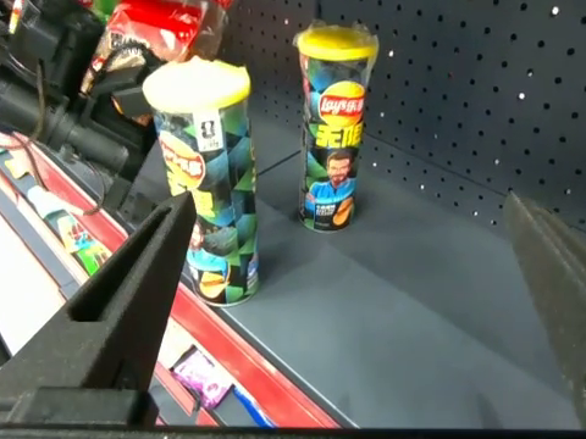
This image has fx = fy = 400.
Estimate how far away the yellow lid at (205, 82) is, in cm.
24.8
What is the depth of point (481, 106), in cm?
41.7
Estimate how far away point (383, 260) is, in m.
0.44
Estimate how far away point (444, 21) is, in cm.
40.0
